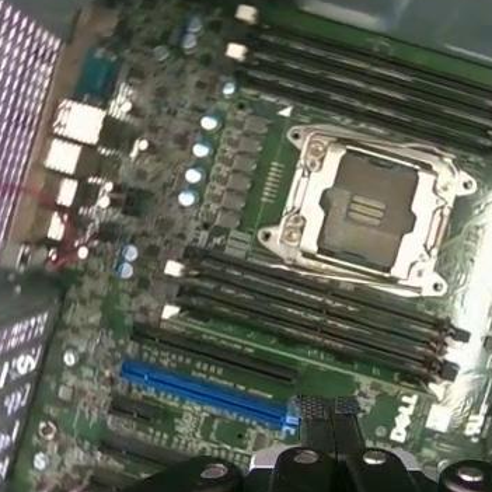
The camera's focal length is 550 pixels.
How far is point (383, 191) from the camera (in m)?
0.290
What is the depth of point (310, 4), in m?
0.284
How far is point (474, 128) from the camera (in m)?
0.289
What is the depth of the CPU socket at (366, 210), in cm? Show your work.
True size ≈ 7.6 cm
Opposite edges: (351, 280), (383, 139)
Size in the image = √((383 − 351)² + (280 − 139)²) = 145 px
Distance from the camera = focal length × true size ÷ size in the image = 550 × 7.6 ÷ 145 = 28.8 cm
